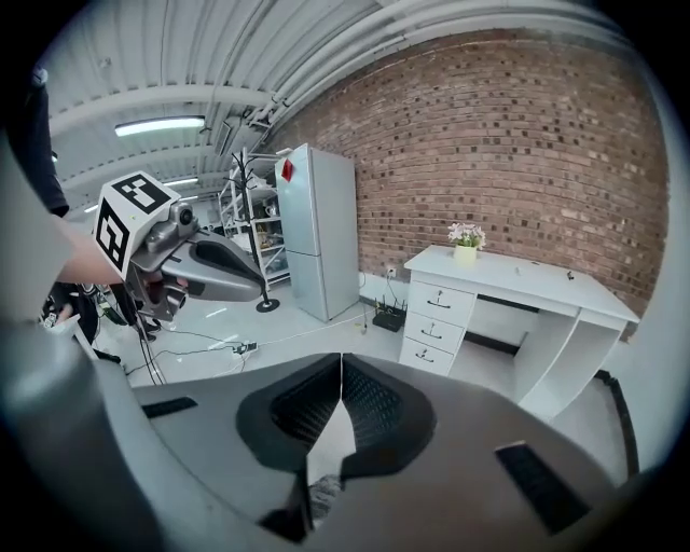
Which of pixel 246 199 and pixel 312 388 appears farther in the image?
pixel 246 199

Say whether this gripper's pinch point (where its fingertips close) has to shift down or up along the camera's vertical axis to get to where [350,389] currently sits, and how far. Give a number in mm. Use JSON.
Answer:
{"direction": "down", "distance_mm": 18}

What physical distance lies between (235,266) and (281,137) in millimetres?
3048

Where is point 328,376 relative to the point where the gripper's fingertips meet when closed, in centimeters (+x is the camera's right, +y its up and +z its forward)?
(-0.2, -0.9, -1.8)

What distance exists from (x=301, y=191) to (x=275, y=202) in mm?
1511

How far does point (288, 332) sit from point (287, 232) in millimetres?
950

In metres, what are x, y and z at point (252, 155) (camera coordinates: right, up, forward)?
(-1.221, 1.594, 1.753)

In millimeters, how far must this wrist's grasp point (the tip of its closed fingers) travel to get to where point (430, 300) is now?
810

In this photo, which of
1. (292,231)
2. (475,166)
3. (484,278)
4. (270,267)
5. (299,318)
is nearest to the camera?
(484,278)

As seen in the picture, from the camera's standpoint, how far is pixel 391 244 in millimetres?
1475

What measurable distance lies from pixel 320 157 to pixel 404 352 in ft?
5.03

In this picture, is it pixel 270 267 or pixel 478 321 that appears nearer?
pixel 478 321

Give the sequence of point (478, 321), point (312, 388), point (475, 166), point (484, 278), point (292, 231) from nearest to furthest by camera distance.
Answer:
1. point (312, 388)
2. point (484, 278)
3. point (475, 166)
4. point (478, 321)
5. point (292, 231)

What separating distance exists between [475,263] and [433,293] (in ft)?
0.99

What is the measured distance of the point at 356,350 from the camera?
121.2 centimetres

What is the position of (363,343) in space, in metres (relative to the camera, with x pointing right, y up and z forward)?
(0.168, -0.575, 1.288)

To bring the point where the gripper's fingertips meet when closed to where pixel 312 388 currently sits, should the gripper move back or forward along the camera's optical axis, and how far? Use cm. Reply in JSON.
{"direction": "back", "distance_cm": 3.4}

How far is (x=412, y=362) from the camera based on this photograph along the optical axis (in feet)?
3.16

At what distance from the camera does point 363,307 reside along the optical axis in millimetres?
1781

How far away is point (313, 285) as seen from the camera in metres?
1.46

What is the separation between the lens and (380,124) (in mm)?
1131

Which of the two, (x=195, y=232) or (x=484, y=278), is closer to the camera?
(x=195, y=232)

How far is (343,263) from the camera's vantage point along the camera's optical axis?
155.9 centimetres

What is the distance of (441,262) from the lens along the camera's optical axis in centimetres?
79.1

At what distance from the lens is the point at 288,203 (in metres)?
1.33

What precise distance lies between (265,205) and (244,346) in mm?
2514

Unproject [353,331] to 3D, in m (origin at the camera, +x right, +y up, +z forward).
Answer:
(0.086, -0.522, 1.433)
